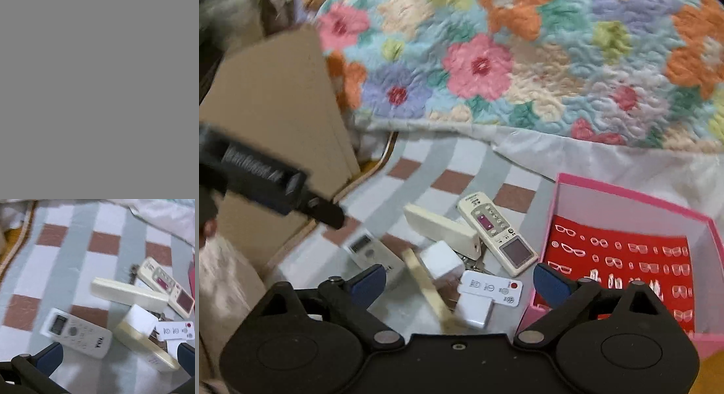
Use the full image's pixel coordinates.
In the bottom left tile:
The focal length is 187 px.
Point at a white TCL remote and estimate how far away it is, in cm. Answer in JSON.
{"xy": [76, 335], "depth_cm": 31.1}
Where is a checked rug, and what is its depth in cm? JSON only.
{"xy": [76, 229], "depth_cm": 43.4}
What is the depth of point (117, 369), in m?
0.31
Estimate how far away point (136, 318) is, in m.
0.32
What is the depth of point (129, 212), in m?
0.45
